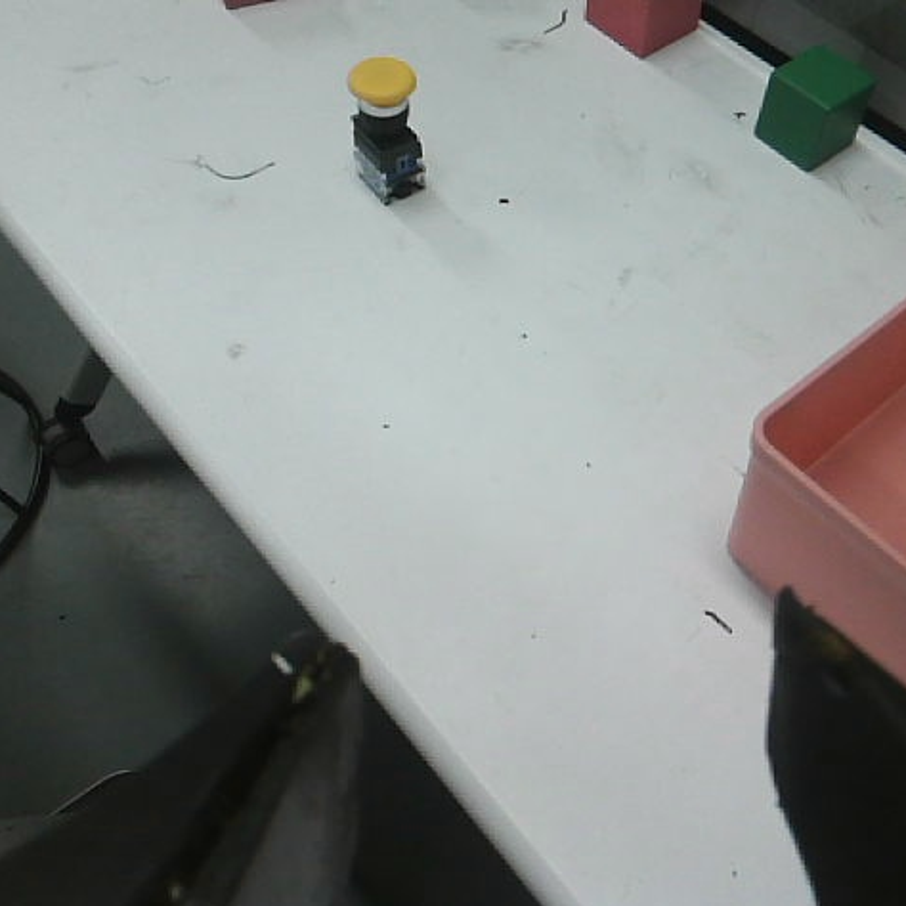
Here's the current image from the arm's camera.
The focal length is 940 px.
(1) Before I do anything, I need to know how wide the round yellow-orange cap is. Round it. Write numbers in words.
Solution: Four centimetres
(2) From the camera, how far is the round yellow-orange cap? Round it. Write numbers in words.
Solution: Fifty-two centimetres
